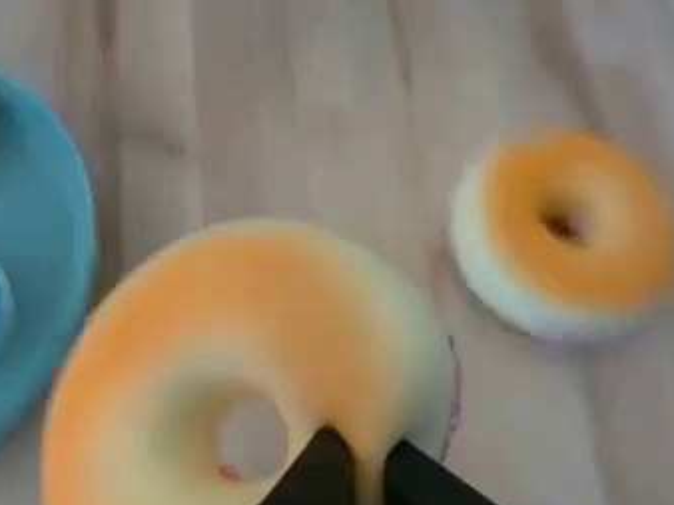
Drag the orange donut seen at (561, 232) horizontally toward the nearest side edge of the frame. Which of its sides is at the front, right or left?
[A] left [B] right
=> B
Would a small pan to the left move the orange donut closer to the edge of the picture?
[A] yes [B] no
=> A
